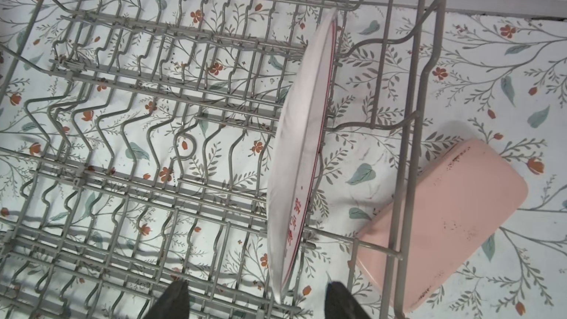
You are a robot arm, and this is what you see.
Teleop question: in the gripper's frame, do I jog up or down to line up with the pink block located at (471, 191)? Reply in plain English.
For pointing at the pink block located at (471, 191), the required vertical shift in gripper coordinates is down.
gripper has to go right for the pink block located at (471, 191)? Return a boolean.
True
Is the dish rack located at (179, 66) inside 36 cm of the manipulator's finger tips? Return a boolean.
True
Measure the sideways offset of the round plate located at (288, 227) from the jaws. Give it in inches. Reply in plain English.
The left/right displacement of the round plate located at (288, 227) relative to the tool tip is 0.6 in to the right.
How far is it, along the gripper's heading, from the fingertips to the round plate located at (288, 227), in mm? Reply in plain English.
Depth-wise, along the approach, the round plate located at (288, 227) lies in front of the fingers by 23 mm.
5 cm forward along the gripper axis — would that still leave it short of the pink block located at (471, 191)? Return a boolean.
True
